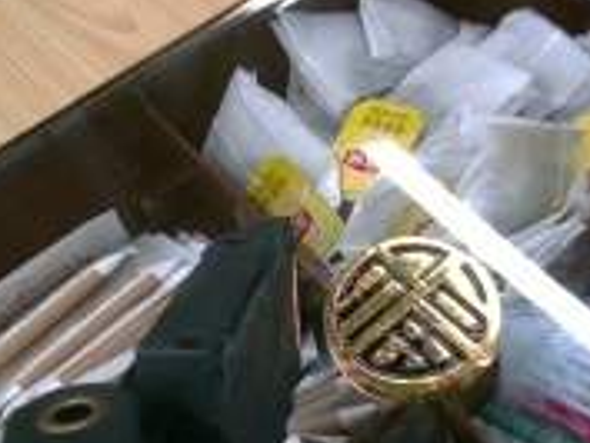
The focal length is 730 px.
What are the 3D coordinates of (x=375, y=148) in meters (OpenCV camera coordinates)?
(0.023, -0.021, 0.206)

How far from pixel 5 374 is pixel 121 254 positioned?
42 mm

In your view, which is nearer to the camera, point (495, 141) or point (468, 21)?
point (495, 141)

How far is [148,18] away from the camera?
33.6 centimetres

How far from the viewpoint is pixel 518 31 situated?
0.22 m

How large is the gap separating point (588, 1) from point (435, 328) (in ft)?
0.45

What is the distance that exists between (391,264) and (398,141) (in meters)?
0.07

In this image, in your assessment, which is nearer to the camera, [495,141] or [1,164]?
[495,141]

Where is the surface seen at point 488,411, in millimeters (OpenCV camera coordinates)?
(44, 43, 159)

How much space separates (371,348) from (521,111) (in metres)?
0.10

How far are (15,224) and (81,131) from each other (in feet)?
0.10

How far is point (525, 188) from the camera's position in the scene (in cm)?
18.8

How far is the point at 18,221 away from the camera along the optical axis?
8.55 inches

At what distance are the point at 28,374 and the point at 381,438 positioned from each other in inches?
3.88

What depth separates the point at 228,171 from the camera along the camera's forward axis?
22.5 cm

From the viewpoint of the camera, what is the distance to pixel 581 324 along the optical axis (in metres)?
0.18

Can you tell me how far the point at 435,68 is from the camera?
0.22 metres

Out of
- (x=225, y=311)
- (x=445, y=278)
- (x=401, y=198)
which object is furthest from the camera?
(x=401, y=198)

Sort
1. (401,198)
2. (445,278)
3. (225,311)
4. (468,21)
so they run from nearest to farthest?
(225,311)
(445,278)
(401,198)
(468,21)

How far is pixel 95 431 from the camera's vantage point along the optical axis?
0.07 metres

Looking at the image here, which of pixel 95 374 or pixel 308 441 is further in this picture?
pixel 95 374

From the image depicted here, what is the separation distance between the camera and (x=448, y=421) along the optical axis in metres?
0.15

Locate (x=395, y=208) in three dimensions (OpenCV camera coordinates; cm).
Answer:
(2.6, -0.3, 18.7)
